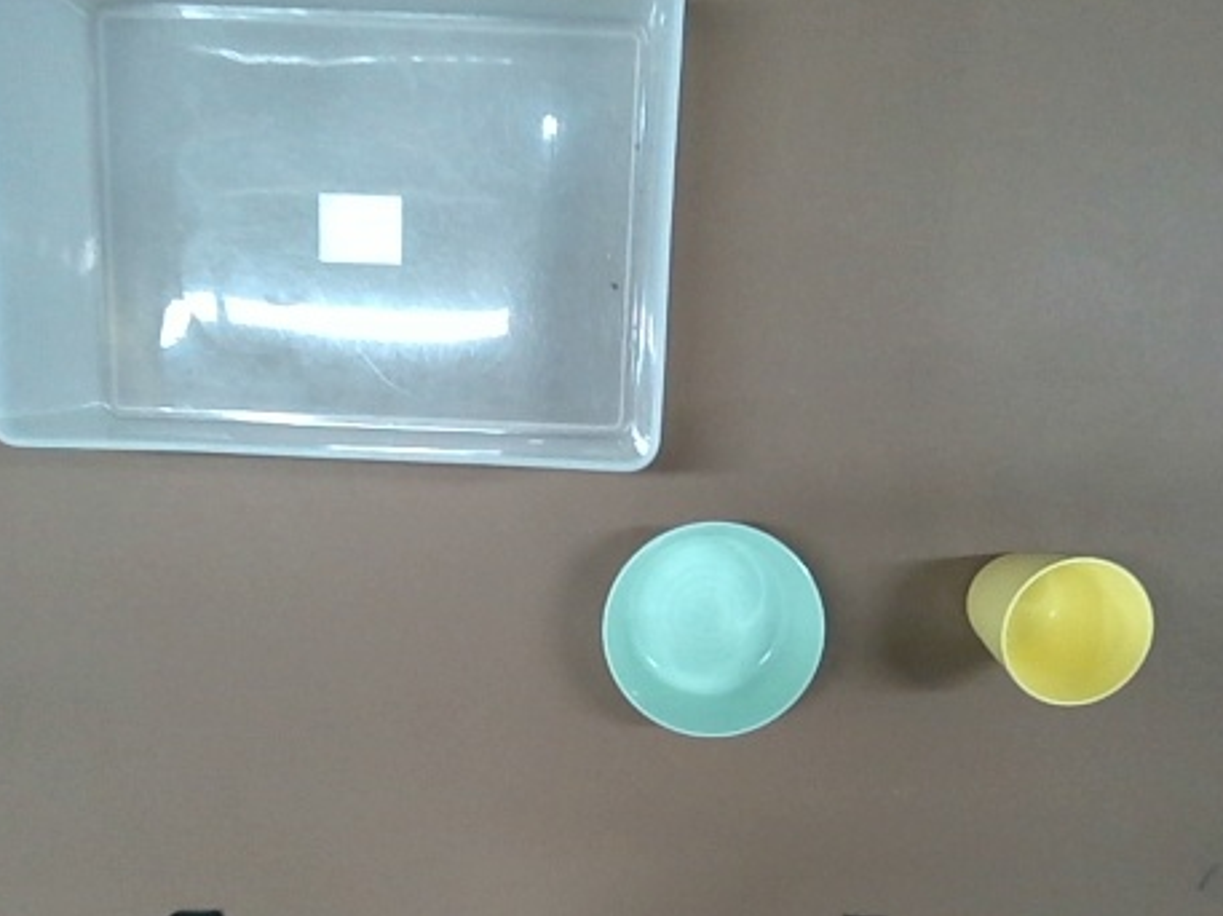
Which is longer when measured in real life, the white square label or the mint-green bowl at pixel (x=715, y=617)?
mint-green bowl
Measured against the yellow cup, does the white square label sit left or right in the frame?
left
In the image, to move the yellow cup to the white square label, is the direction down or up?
up
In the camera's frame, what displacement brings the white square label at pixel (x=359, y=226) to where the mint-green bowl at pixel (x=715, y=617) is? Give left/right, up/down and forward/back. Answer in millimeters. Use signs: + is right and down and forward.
(198, 214, 41)
